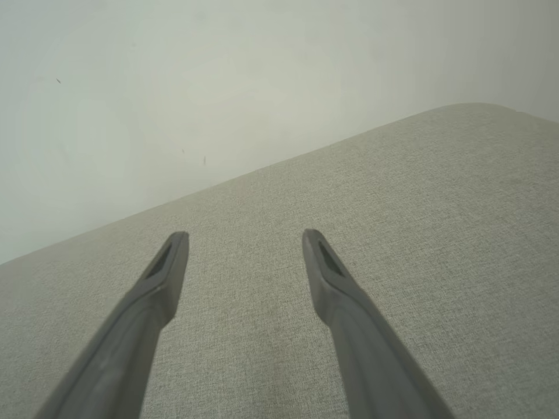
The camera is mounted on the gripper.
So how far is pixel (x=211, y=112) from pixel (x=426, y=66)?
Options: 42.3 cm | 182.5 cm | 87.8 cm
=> 42.3 cm
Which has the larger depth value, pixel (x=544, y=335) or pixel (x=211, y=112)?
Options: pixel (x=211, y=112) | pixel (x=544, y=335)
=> pixel (x=211, y=112)
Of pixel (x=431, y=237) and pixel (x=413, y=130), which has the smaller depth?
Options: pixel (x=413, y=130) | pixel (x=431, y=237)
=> pixel (x=431, y=237)
